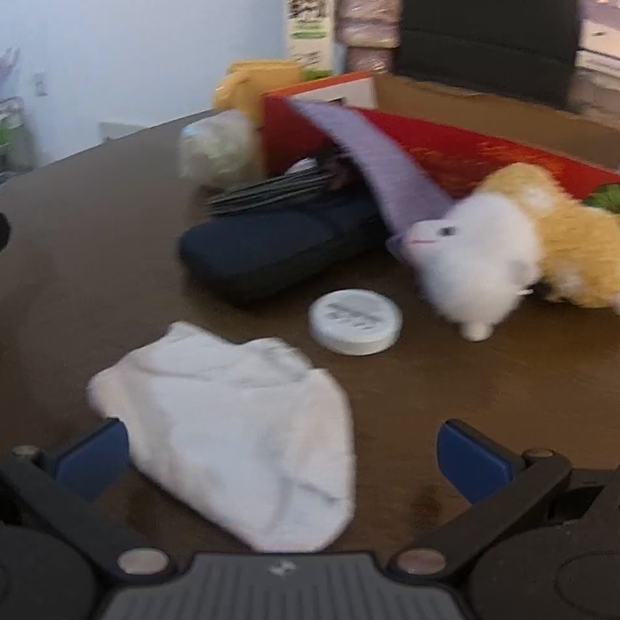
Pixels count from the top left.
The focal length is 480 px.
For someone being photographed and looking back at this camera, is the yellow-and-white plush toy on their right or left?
Left
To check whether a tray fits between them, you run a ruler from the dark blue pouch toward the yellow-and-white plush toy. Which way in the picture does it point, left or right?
Right
